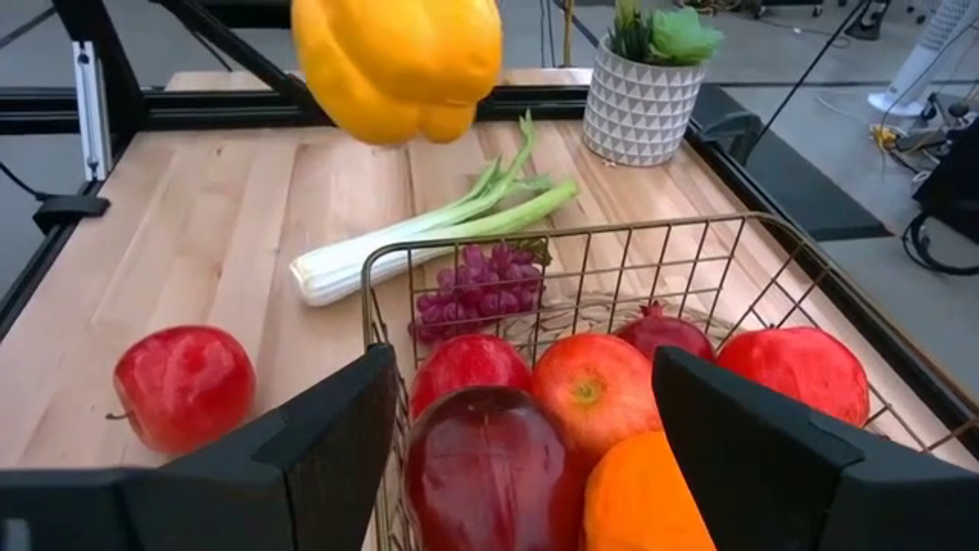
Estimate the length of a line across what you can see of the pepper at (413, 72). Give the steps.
Actual size ~ 7.3 cm
Edges: (302, 72), (500, 72)
Size in the image = 500 - 302 = 198 px
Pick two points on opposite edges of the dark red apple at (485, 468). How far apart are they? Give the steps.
Actual size ~ 7.7 cm
Edges: (406, 468), (586, 468)
Size in the image = 586 - 406 = 180 px
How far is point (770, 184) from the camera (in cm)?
223.5
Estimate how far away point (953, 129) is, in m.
2.459
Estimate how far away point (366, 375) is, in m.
0.087
